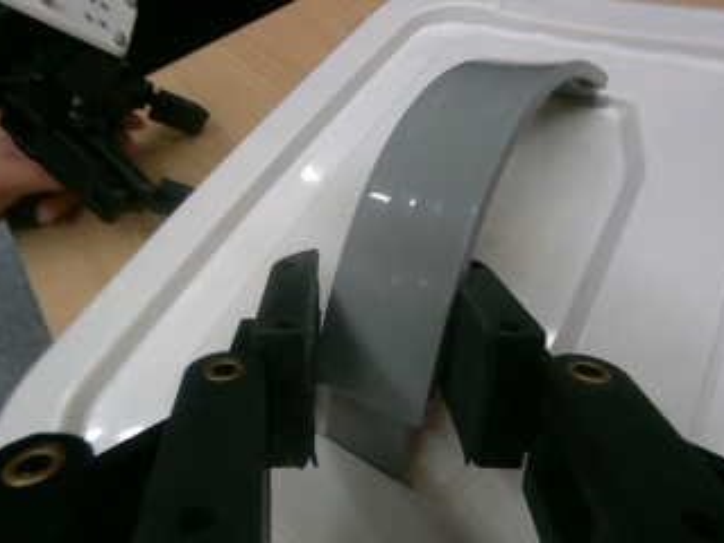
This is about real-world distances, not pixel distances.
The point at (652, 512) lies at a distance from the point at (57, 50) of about 29.7 cm.
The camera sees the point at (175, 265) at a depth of 17.5 cm.
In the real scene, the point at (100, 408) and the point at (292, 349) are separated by 10.9 cm, point to point.
